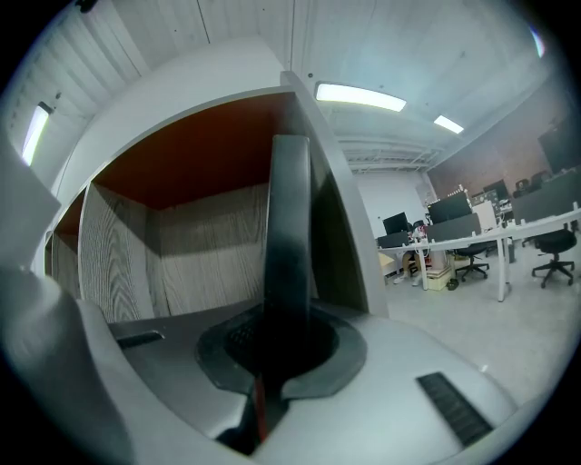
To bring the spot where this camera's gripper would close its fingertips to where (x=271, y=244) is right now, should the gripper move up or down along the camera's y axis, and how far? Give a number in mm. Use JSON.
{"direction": "up", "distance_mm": 43}

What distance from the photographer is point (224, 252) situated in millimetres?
184

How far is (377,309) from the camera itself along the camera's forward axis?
0.07m

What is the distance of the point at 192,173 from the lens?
0.454 ft

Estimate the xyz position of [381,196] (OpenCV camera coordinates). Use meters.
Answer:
(2.423, -0.845, 3.150)

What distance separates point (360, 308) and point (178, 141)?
19.7 cm

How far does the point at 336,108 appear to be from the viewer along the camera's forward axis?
1.50 metres

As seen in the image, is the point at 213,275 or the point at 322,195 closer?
the point at 322,195

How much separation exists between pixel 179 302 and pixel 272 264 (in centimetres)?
20.7

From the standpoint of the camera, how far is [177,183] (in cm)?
14.6

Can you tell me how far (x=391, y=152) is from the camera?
8.554 ft

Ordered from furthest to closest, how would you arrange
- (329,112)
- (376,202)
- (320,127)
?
(376,202)
(329,112)
(320,127)

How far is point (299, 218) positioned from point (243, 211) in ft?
0.44

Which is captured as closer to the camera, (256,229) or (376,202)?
(256,229)

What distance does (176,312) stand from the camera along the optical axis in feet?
0.53

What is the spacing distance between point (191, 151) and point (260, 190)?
0.356 feet

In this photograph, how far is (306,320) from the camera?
3.07 inches

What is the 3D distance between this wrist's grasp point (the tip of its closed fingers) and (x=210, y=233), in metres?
0.14

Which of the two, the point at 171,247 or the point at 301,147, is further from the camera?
the point at 171,247

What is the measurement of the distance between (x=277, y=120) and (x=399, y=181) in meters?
4.67

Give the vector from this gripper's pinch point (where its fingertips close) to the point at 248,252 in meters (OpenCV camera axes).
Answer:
(-0.050, -0.021, 0.078)

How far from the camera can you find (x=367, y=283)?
55mm

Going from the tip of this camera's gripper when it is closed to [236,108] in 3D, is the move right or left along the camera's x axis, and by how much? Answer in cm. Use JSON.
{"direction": "left", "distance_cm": 3.5}

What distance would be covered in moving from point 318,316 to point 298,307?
15 mm

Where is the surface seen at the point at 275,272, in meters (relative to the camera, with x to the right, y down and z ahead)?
(-0.008, 0.026, 0.079)

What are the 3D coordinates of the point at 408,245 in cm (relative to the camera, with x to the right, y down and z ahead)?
(205.2, 29.1, 192.6)

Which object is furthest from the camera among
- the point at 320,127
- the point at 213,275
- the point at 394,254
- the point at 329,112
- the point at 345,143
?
the point at 394,254
